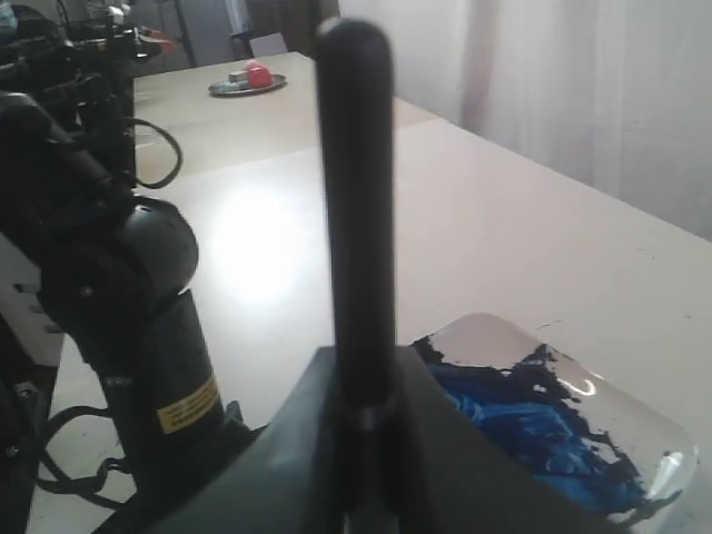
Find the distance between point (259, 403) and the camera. 515 mm
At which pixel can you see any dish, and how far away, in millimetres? (623, 429), 432 mm
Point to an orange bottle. not in view
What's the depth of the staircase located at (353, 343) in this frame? staircase not visible
